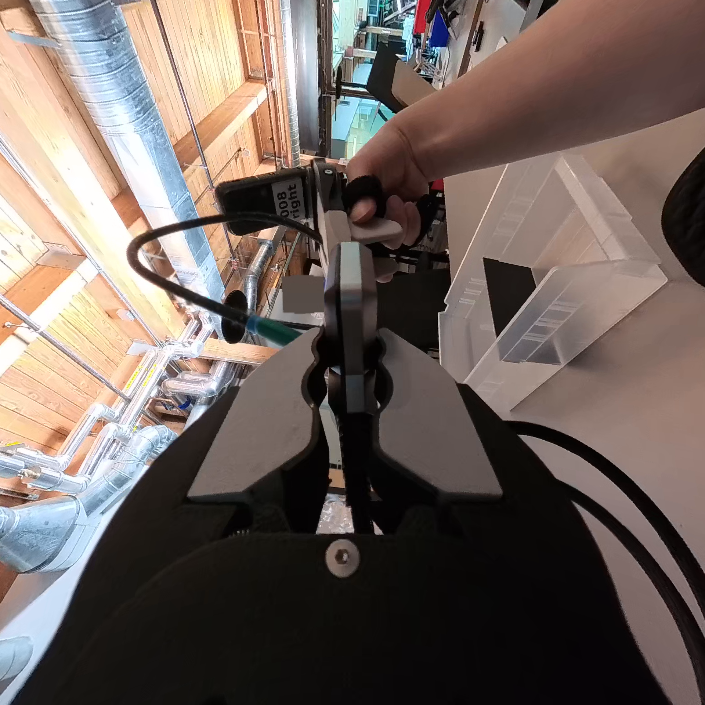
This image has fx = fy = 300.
[request] Compared to the plug at pixel (274, 330), how much farther from the lens is pixel (189, 198), in cm?
[reply] By about 242.7 cm.
[request] How far back from the lens is the grey metal HDMI switch at pixel (353, 301), in cm?
[reply] It's about 9.2 cm away.
[request] distance from the grey metal HDMI switch at pixel (353, 301) to pixel (464, 288), in cm?
[reply] About 48.0 cm, straight-line.
[request] How far off is pixel (464, 288) from whoever took this picture, in cm?
[reply] The depth is 52.0 cm.
